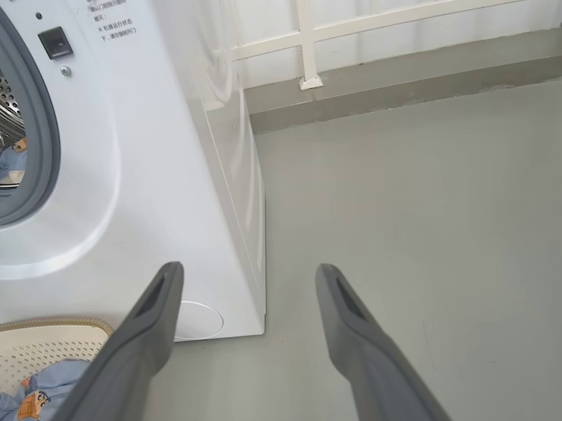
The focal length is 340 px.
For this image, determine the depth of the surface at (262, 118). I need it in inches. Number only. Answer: 40.5
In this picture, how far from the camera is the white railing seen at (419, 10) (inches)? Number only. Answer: 38.7
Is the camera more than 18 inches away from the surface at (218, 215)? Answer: no
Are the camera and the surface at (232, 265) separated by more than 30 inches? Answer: no
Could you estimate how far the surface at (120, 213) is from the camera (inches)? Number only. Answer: 13.6
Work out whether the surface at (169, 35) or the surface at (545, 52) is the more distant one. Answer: surface at (545, 52)
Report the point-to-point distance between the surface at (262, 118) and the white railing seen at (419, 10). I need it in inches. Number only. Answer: 20.6
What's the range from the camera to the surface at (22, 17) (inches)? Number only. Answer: 9.5
